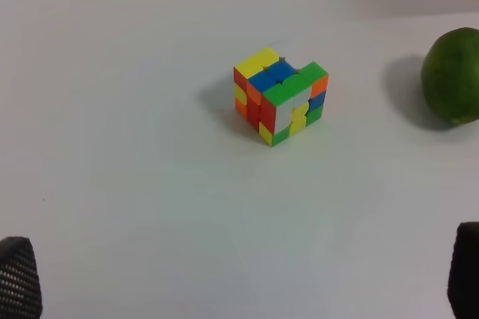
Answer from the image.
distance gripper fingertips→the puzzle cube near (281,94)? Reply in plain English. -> Measured from the fingertips, the puzzle cube near (281,94) is 20.0 cm away.
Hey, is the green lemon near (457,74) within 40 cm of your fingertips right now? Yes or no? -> Yes.
